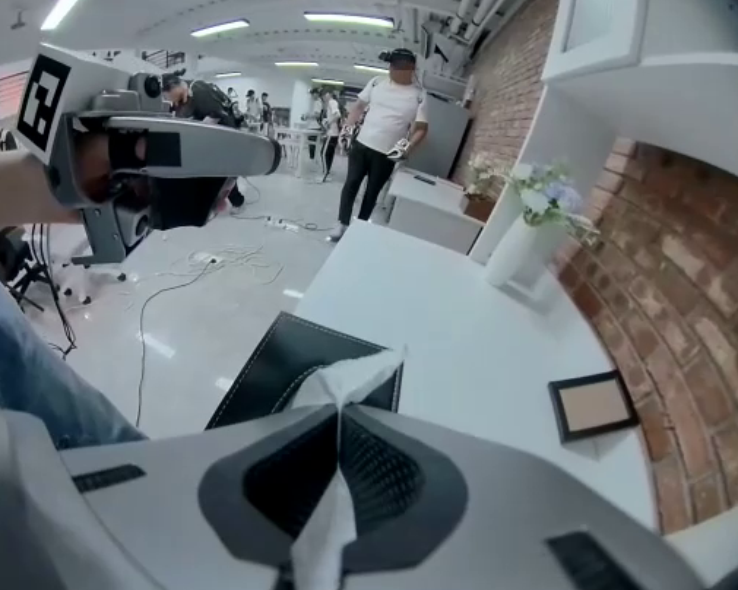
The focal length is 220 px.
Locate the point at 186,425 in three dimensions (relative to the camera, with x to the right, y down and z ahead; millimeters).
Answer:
(-793, 589, 693)

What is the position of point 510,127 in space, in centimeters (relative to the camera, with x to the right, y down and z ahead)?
(89.4, -101.0, 106.6)

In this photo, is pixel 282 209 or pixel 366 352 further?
pixel 282 209

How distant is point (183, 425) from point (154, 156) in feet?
3.73

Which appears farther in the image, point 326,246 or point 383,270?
point 326,246

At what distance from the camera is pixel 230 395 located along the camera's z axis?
0.12 meters

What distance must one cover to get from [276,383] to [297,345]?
0.118 feet

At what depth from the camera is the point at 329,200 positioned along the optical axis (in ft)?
9.27

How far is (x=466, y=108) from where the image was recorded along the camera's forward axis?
1856 millimetres

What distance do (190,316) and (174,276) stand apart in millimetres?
447

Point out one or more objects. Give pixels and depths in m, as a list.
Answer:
- tissue box (260, 359): 0.149 m

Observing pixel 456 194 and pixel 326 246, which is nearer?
pixel 456 194

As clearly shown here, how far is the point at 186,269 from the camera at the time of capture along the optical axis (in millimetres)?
1318

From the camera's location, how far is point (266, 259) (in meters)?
1.65

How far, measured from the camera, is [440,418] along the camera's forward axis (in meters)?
0.25

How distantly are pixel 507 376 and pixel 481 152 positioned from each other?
1.84m

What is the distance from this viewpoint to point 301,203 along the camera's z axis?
2570mm

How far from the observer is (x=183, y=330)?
1.00 metres
